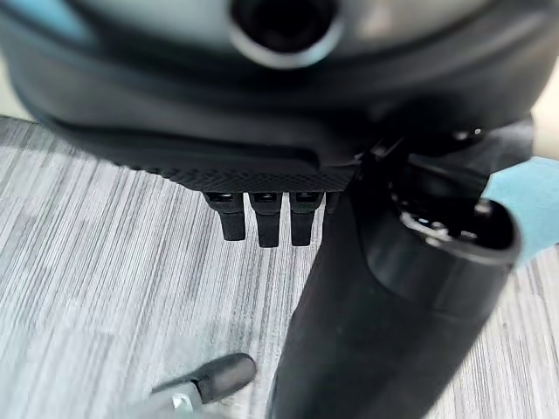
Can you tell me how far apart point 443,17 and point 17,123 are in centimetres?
88.8

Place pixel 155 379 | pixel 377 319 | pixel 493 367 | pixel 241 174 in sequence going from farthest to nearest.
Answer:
pixel 493 367 → pixel 155 379 → pixel 241 174 → pixel 377 319

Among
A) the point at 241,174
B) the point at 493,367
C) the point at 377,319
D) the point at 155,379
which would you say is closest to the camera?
the point at 377,319

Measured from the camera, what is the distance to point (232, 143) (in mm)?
65

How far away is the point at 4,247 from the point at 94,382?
0.340 m

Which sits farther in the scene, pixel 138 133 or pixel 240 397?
pixel 240 397

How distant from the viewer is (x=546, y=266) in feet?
2.615

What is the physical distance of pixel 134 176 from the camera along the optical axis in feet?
2.051

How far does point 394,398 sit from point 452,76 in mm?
72

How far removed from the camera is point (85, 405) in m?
0.507

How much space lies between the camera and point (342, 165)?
2.78 inches

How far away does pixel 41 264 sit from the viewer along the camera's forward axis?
55.1 cm

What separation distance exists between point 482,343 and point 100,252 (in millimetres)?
954

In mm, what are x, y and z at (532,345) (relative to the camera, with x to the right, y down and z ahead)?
(663, 347, 724)

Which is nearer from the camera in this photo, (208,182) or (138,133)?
(138,133)

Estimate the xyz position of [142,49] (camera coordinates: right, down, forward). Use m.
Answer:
(-0.027, -0.031, 0.048)

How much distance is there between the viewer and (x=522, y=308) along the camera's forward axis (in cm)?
74.3

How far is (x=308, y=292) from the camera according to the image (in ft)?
0.249

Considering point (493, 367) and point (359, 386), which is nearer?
point (359, 386)

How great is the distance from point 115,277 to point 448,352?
0.664 meters

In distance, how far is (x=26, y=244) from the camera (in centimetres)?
55.5

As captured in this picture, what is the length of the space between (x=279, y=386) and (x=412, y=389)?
0.137ft

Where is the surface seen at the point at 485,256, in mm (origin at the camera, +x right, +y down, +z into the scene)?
(37, 7, 51)
